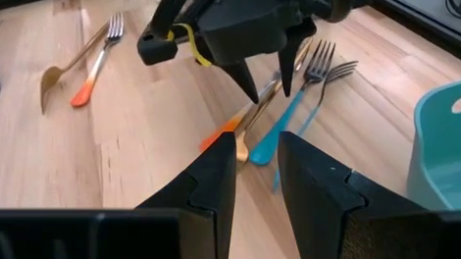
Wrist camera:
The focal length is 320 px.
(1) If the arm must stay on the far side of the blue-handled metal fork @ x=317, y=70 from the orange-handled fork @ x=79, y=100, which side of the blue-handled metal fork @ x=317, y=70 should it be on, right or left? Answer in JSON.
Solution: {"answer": "right"}
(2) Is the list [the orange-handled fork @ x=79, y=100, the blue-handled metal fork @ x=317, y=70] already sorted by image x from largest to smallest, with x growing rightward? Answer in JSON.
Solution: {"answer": "no"}
